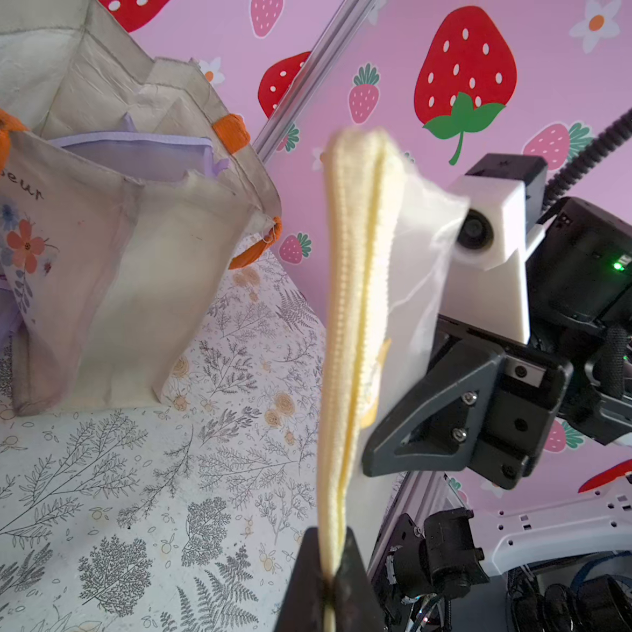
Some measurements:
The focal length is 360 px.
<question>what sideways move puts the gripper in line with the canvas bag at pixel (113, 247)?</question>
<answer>My estimate is 15.8 centimetres to the left.</answer>
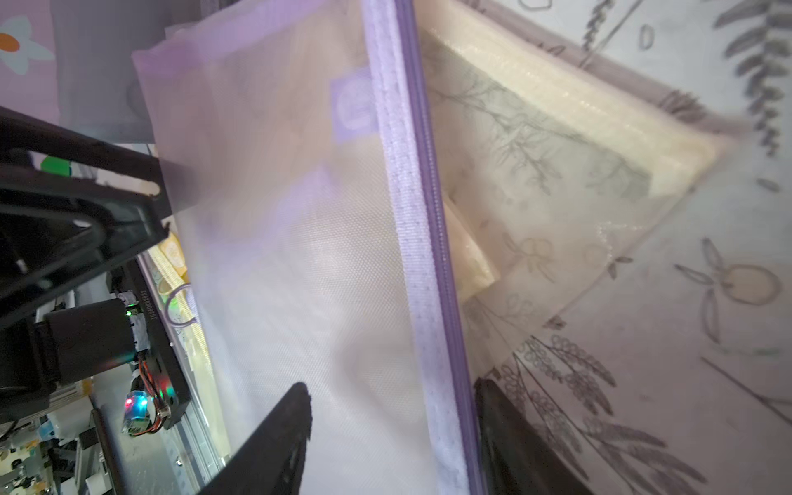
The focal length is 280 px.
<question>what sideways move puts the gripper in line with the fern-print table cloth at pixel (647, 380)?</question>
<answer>My estimate is 6.7 centimetres to the right.</answer>
